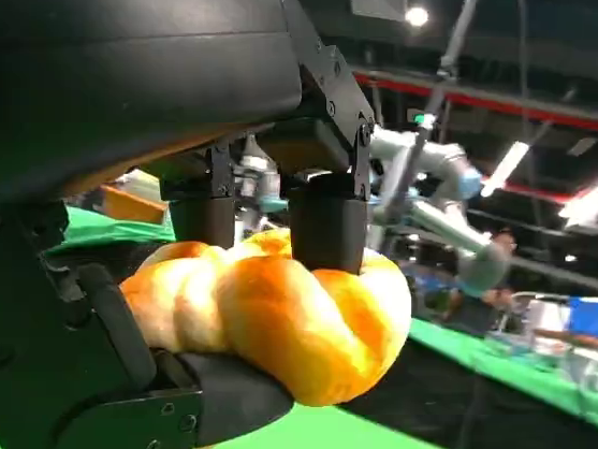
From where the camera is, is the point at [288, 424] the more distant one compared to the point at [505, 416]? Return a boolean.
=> False
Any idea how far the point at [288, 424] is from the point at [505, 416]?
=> Approx. 54.7 cm.
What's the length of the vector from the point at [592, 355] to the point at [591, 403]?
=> Approx. 11.5 cm.
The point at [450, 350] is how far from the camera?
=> Approx. 74.6 cm.
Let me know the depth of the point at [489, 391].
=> Approx. 73.9 cm.
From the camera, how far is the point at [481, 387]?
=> Approx. 74.2 cm.
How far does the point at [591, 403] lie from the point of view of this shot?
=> Approx. 71.3 cm.
